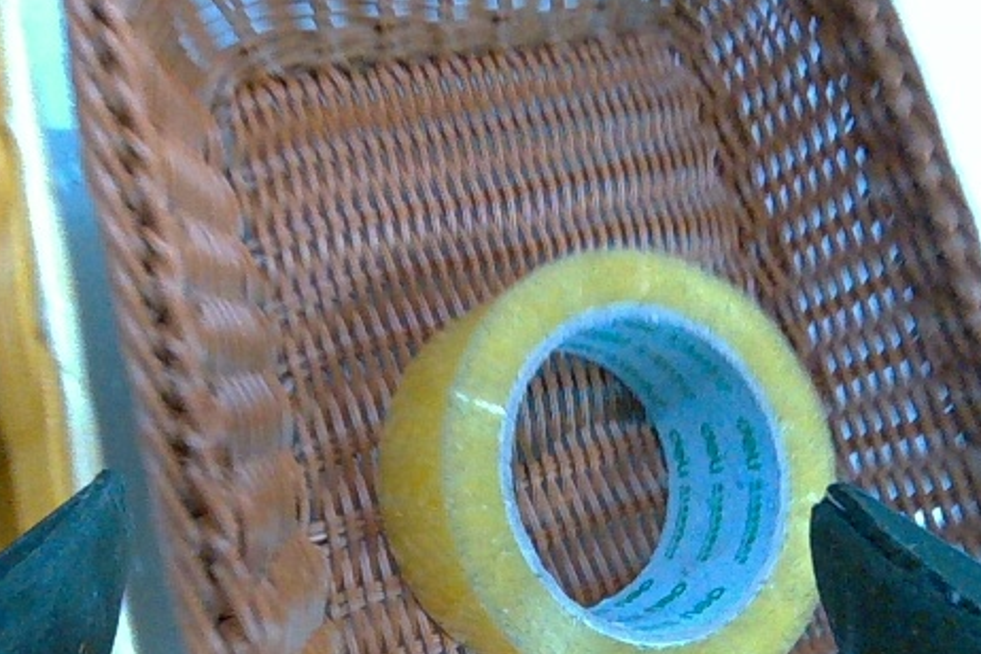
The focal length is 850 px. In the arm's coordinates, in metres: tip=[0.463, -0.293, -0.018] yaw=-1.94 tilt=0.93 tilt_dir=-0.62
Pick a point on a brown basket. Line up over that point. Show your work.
Brown basket: pixel (257, 126)
Where the gripper would land: (281, 570)
Gap right in the image ~ -0.009 m
Gap up in the image ~ 0.128 m
Image right, in the arm's axes = (cos(yaw), sin(yaw)) = (cos(-1.94), sin(-1.94)) = (-0.361, -0.933)
Image up, in the arm's axes = (-sin(yaw), cos(yaw)) = (0.933, -0.361)
Move = gap right * image right + gap up * image up = -0.009 * (-0.361, -0.933) + 0.128 * (0.933, -0.361) = (0.123, -0.038) m
New position = tip + move = (0.463, -0.293) + (0.123, -0.038) = (0.586, -0.331) m
Distance to move = sqrt(0.123**2 + (-0.038)**2) = 0.129 m
Already lined up (within 0.02 m)? 0.129 >= 0.02, so no
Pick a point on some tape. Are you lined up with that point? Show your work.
Tape: pixel (612, 489)
Where the gripper would land: (281, 570)
Gap right in the image ~ 0.107 m
Gap up in the image ~ 0.031 m
Image right, in the arm's axes = (cos(yaw), sin(yaw)) = (cos(-1.94), sin(-1.94)) = (-0.361, -0.933)
Image up, in the arm's axes = (-sin(yaw), cos(yaw)) = (0.933, -0.361)
Move = gap right * image right + gap up * image up = 0.107 * (-0.361, -0.933) + 0.031 * (0.933, -0.361) = (-0.010, -0.111) m
New position = tip + move = (0.463, -0.293) + (-0.010, -0.111) = (0.453, -0.404) m
Distance to move = sqrt((-0.010)**2 + (-0.111)**2) = 0.111 m
Lined up (within 0.02 m)? 0.111 >= 0.02, so no
